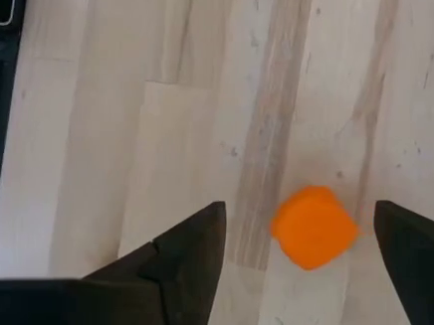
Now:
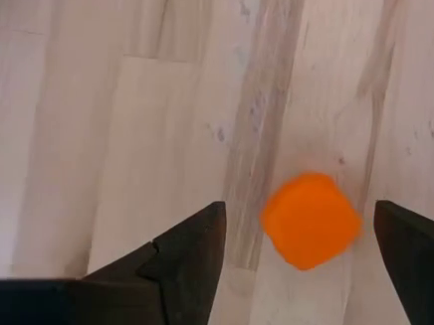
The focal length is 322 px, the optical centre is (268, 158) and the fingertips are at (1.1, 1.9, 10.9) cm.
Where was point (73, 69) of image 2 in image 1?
[101, 92]
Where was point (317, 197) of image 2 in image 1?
[320, 208]
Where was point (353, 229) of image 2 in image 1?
[351, 234]
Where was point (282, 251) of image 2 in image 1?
[288, 254]
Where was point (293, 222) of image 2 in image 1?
[299, 229]
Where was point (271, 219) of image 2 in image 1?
[279, 226]
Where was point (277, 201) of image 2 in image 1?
[284, 210]
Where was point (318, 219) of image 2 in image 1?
[320, 226]
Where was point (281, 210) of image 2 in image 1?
[288, 218]
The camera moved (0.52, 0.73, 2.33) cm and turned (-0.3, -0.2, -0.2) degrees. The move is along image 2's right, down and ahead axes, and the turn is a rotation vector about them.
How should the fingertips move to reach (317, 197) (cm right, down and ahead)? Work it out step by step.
Match in image 1: (320, 208)
Lens distortion: small
Without the rotation = (320, 208) rotated by (0.3, 0.2, 0.2) degrees = (321, 206)
Disparity in y = 206 − 197 = 9 px, too small to triangulate
Depth ≈ 13.0 cm
Right of the camera = (x − centre x) × depth / focal length = (317 − 268) × 13.0 / 322 = 2.0 cm
Down from the camera = (y − centre y) × depth / focal length = (197 − 158) × 13.0 / 322 = 1.6 cm
From the fingertips = (right, down, depth) − fingertips = (2.0, 1.6, 13.0) − (1.1, 1.9, 10.9) = (0.9, -0.3, 2.1) cm
Would closing now pinch that exact spot? no
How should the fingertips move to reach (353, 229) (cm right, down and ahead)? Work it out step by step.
Match in image 1: (351, 234)
Lens distortion: small
Without the rotation = (351, 234) rotated by (0.3, 0.2, 0.2) degrees = (352, 233)
Disparity in y = 233 − 229 = 4 px, too small to triangulate
Depth ≈ 13.0 cm
Right of the camera = (x − centre x) × depth / focal length = (353 − 268) × 13.0 / 322 = 3.4 cm
Down from the camera = (y − centre y) × depth / focal length = (229 − 158) × 13.0 / 322 = 2.9 cm
From the fingertips = (right, down, depth) − fingertips = (3.4, 2.9, 13.0) − (1.1, 1.9, 10.9) = (2.3, 1.0, 2.1) cm
Would closing now pinch that exact spot? no
